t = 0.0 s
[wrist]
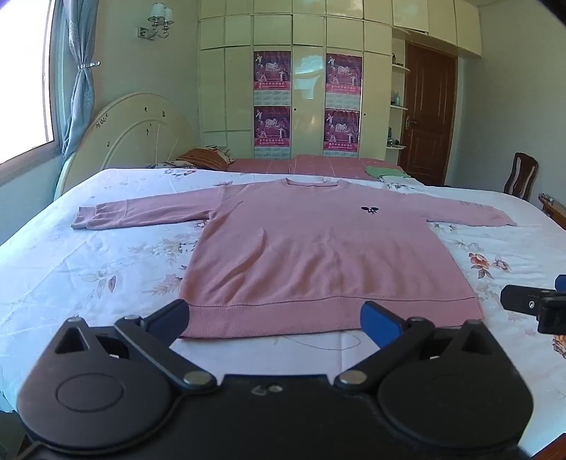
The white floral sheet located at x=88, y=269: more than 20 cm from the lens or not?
Yep
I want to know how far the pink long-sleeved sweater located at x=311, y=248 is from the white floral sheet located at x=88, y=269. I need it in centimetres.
Around 40.9 cm
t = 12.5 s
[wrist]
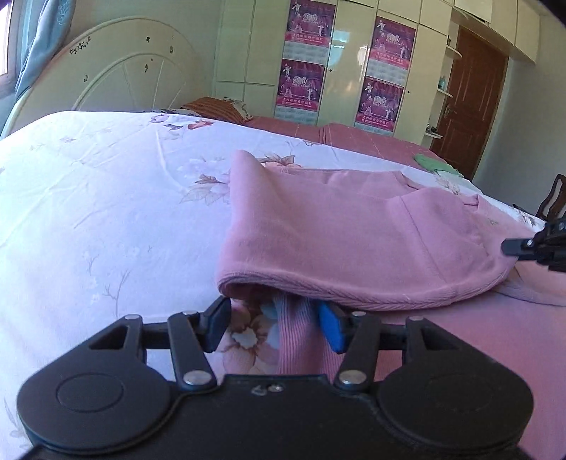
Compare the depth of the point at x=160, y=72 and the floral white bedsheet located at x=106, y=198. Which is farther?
The point at x=160, y=72
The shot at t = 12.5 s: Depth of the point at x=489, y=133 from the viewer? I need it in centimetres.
Around 230.8 cm
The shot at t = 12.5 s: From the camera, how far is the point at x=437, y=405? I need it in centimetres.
Around 4.6 cm
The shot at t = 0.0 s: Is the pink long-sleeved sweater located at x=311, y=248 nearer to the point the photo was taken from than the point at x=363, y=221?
Yep
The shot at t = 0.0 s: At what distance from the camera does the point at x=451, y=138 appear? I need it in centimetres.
Around 286.9 cm
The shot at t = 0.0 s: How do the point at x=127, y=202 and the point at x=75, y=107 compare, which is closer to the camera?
The point at x=127, y=202
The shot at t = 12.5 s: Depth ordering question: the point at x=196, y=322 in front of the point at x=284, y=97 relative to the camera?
Yep
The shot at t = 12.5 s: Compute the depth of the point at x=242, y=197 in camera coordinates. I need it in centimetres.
Around 18.3 cm
